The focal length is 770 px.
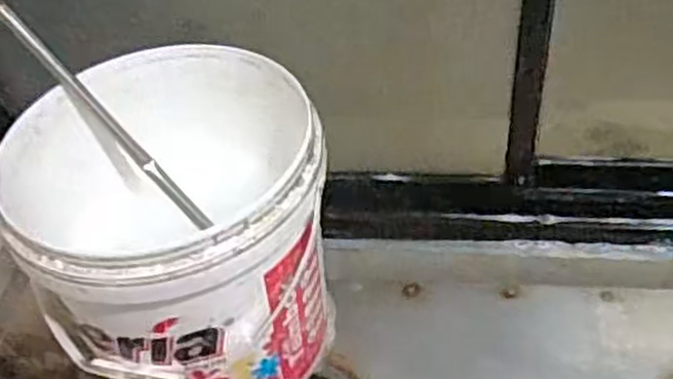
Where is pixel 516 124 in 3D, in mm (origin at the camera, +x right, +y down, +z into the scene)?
(210, -75, 896)

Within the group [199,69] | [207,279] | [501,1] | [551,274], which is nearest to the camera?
[207,279]

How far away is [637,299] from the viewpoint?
899 mm

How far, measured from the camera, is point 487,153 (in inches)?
36.51

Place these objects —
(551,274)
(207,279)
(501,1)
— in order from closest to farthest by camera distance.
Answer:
(207,279)
(501,1)
(551,274)

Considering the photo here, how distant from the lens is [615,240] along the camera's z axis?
980 mm

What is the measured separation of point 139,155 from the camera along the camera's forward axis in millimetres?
856

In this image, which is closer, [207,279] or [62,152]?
[207,279]

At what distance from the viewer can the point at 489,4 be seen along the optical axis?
772 millimetres

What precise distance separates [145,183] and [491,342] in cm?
44.1

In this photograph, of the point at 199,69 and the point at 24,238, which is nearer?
the point at 24,238

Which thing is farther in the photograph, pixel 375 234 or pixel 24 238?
pixel 375 234

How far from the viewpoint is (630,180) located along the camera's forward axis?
0.963 metres

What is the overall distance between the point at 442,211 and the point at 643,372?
0.301m

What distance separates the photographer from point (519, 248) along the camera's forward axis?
3.230ft

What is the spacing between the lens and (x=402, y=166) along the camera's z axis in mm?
960

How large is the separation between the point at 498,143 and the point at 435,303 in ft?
0.672

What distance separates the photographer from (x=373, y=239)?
3.397 feet

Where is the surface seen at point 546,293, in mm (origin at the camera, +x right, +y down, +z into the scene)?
(246, 121, 907)

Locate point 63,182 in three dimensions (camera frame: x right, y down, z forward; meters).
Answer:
(-0.299, -0.008, 0.844)

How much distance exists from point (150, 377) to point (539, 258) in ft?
1.618

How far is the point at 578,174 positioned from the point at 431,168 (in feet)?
0.615

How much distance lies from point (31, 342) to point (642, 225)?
2.418ft
